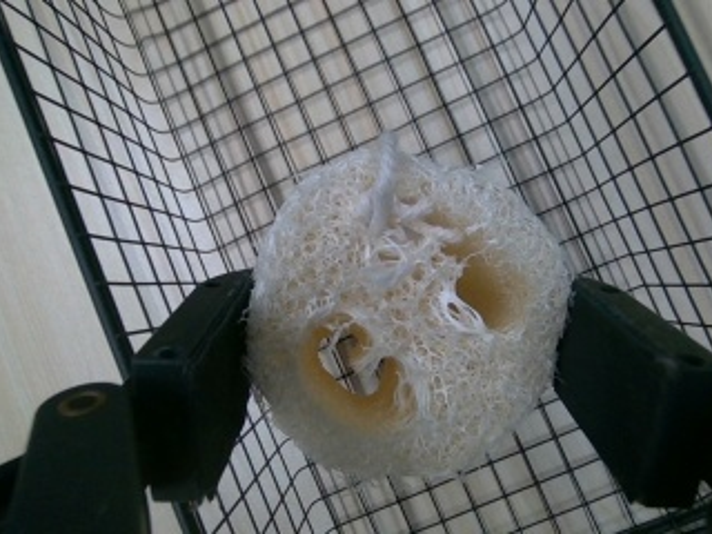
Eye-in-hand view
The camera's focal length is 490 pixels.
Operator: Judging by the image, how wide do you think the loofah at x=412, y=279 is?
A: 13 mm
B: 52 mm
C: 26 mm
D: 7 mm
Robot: B: 52 mm
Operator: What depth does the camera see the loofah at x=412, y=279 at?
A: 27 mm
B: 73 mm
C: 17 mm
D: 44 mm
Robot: B: 73 mm
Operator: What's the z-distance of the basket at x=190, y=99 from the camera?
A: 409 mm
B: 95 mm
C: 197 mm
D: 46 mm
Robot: C: 197 mm
